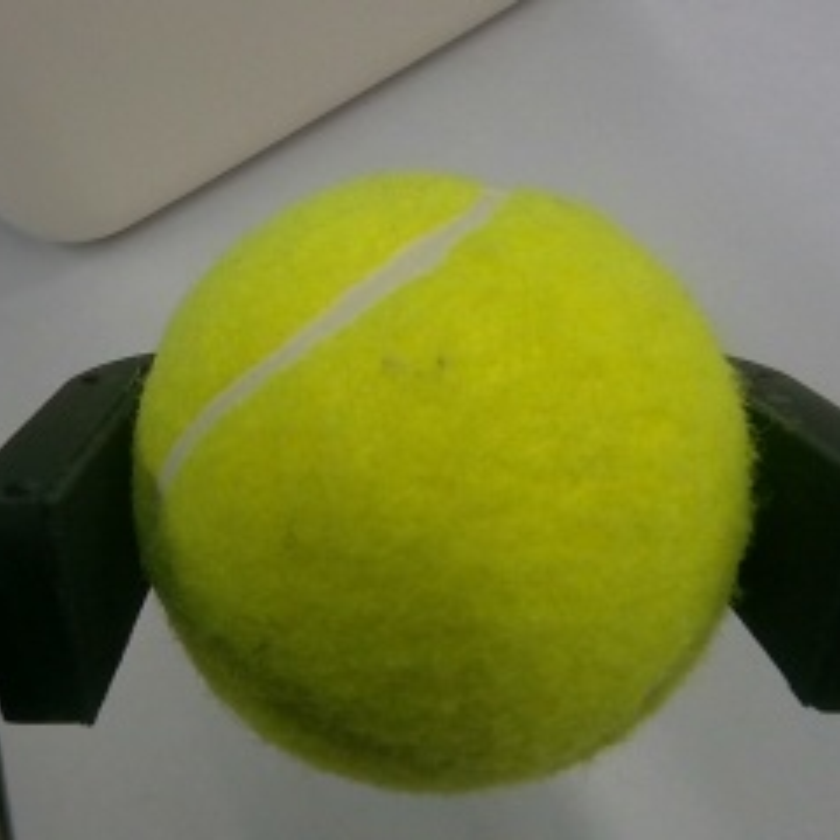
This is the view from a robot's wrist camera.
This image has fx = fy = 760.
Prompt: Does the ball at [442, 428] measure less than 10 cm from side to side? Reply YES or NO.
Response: YES

